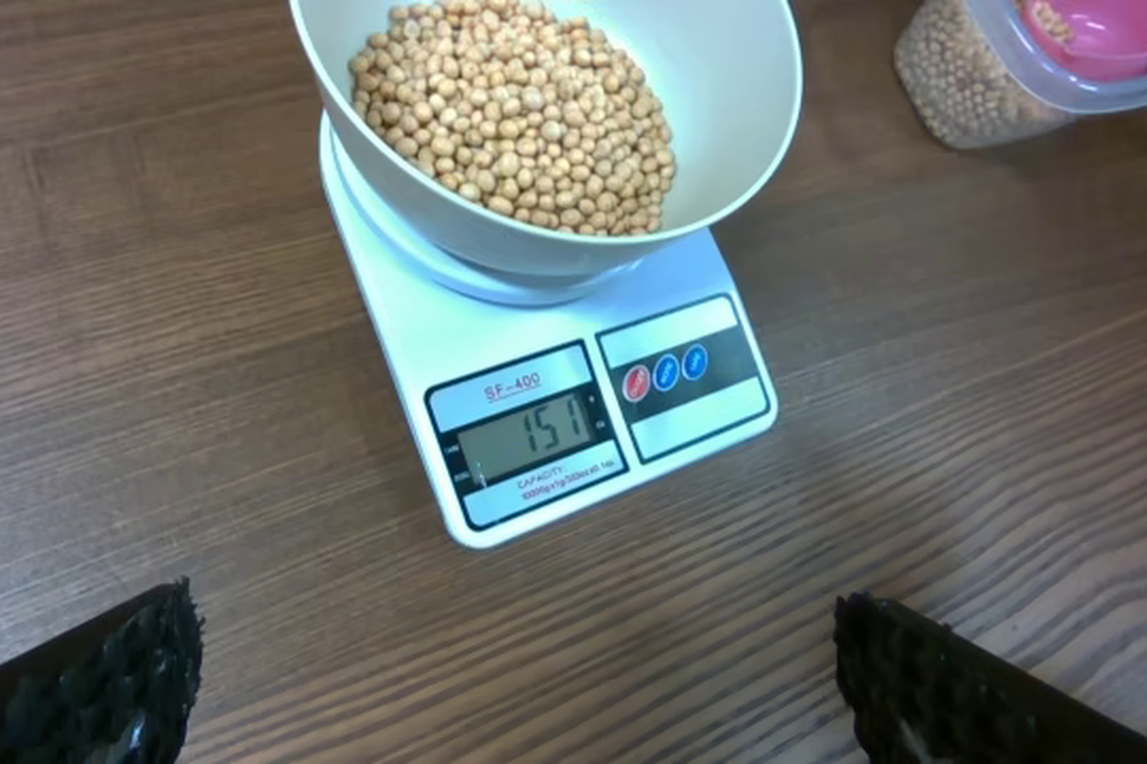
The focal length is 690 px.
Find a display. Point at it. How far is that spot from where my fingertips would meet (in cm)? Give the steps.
Where the fingertips would meet: at (527, 628), depth ≈ 9.5 cm
Display: at (540, 431), depth ≈ 26.3 cm
Ahead = object depth − fingertip depth = 26.3 − 9.5 = 16.8 cm
Right of the fingertips ≈ 0.3 cm
Down from the fingertips ≈ -1.6 cm
Straight-line distance = √(ahead² + right² + down²) = √(16.8² + 0.3² + (-1.6)²) = 16.9 cm
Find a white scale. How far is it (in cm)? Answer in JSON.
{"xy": [583, 383], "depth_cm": 27.1}
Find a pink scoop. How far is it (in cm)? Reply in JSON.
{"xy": [1107, 54], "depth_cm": 34.3}
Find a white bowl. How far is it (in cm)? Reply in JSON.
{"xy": [714, 51], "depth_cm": 26.3}
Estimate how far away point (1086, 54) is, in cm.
33.0
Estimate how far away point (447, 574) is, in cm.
25.8
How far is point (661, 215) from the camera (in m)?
0.263
